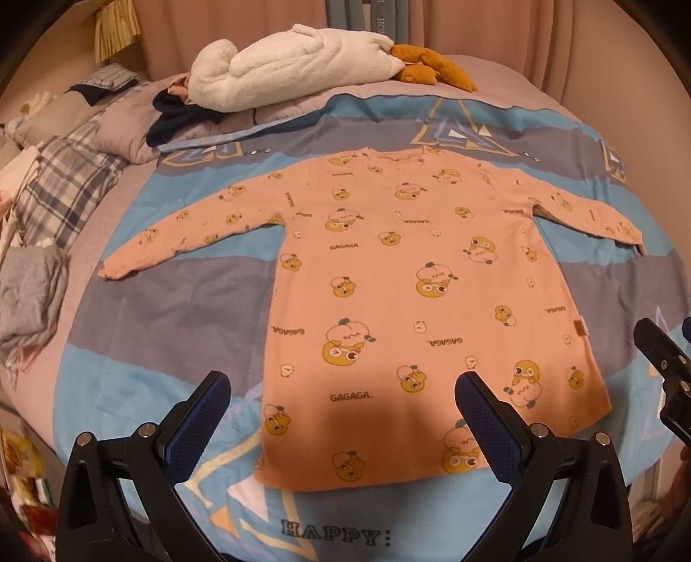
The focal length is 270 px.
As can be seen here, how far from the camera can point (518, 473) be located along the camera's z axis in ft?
0.173

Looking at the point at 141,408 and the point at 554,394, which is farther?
the point at 141,408

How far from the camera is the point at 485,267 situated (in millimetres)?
272

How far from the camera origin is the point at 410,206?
13.18 inches

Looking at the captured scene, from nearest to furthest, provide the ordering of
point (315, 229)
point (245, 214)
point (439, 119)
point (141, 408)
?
point (141, 408) → point (315, 229) → point (245, 214) → point (439, 119)

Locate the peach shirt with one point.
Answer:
(414, 303)

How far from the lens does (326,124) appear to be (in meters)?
0.470

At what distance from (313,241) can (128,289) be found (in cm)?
29.0

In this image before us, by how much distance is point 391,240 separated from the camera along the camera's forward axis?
0.988ft

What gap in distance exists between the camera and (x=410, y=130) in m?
0.465

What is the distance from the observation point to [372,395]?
0.691 ft

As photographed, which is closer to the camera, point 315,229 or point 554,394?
point 554,394

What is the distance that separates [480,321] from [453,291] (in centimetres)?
4.2

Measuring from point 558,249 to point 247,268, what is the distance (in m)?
0.418

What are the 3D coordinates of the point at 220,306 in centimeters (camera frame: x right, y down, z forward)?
(-13.9, 1.1, 27.3)

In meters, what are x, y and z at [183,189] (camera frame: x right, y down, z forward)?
(-0.315, -0.211, 0.420)

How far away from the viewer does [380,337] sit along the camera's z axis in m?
0.239

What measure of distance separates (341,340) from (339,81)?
1.943 ft
